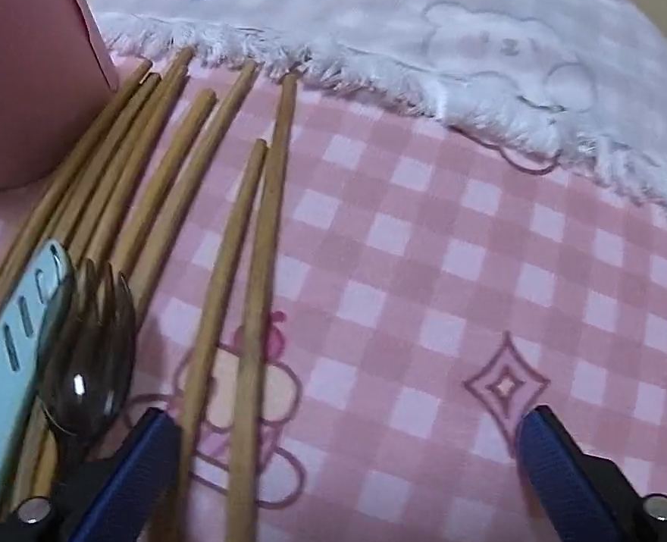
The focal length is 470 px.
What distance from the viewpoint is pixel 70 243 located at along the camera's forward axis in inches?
5.67

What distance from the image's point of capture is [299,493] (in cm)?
11.4

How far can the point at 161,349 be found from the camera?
130mm

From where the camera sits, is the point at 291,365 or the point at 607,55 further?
the point at 607,55

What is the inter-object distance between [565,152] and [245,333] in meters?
0.129

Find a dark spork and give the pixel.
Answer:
(92, 365)

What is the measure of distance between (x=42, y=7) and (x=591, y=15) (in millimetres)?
249

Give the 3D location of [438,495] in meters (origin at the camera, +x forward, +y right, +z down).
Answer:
(0.112, 0.028, 0.060)

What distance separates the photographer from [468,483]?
0.113 metres

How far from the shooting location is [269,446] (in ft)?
0.391

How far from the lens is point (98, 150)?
0.160m

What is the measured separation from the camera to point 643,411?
0.118 meters

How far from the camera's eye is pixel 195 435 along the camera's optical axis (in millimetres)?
120

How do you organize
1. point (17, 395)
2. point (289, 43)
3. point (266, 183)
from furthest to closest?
1. point (289, 43)
2. point (266, 183)
3. point (17, 395)

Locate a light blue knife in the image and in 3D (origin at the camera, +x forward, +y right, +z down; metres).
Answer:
[5,365], at (0.117, -0.102, 0.028)

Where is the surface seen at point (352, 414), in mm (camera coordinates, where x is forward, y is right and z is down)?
(122, 5, 39)

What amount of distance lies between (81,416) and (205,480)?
38mm

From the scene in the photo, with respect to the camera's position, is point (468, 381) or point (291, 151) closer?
point (468, 381)
